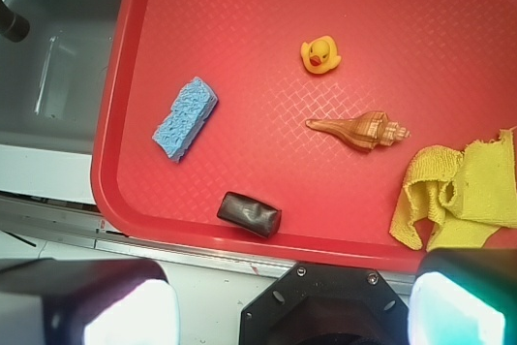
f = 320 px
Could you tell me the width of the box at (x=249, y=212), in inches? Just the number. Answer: 0.9
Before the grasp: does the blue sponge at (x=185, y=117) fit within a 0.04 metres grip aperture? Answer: Yes.
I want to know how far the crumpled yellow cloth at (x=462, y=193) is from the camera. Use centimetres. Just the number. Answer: 25.1
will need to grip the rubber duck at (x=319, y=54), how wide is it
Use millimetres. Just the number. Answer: 31
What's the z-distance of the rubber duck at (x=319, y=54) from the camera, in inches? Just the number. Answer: 10.6
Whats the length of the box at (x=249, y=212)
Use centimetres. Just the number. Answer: 4.7
